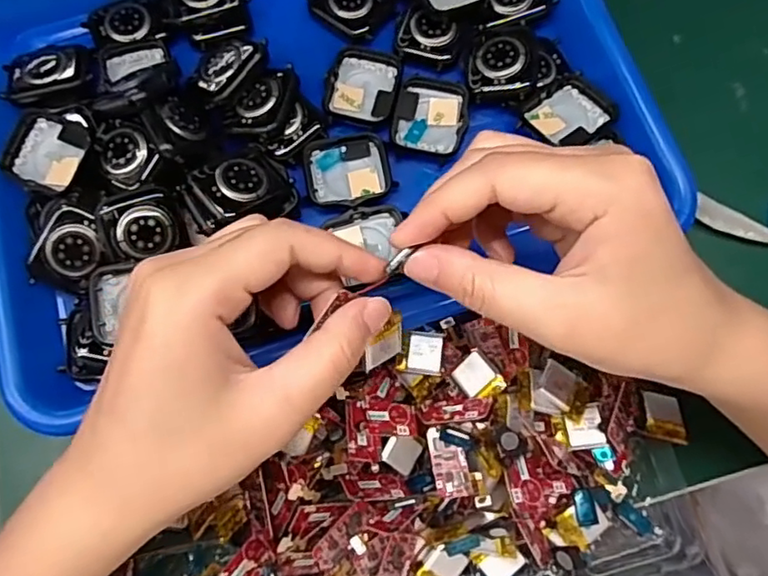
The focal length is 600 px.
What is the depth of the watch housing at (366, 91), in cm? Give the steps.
Edges: (370, 50), (353, 122)
Real size ≈ 3.9 cm
Size in pixels = √((370 − 353)² + (122 − 50)²) = 74 px
Distance = focal length × real size / size in pixels = 600 × 3.9 / 74 = 31.6 cm
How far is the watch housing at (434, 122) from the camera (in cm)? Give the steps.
Edges: (429, 79), (429, 155)
Real size ≈ 4.0 cm
Size in pixels = 155 − 79 = 76 px
Distance = focal length × real size / size in pixels = 600 × 4.0 / 76 = 31.6 cm
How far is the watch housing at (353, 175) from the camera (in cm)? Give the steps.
Edges: (304, 170), (390, 170)
Real size ≈ 4.4 cm
Size in pixels = 390 − 304 = 86 px
Distance = focal length × real size / size in pixels = 600 × 4.4 / 86 = 30.7 cm
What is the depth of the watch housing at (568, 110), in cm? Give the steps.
Edges: (522, 111), (616, 111)
Real size ≈ 4.8 cm
Size in pixels = 616 − 522 = 94 px
Distance = focal length × real size / size in pixels = 600 × 4.8 / 94 = 30.6 cm
